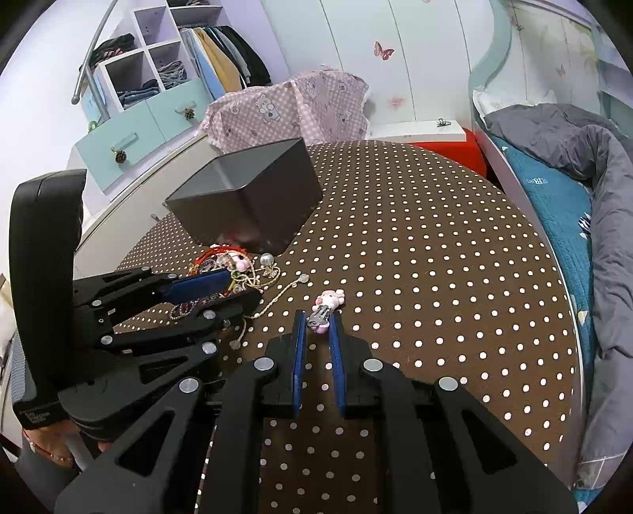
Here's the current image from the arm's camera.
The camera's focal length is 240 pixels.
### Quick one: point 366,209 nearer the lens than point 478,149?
yes

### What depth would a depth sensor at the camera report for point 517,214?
14.9 cm

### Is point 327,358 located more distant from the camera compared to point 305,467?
yes

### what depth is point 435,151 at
105.7 cm

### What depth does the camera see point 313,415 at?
10.4 cm

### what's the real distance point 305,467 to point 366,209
19.5 cm

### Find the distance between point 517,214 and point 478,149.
116.5 cm

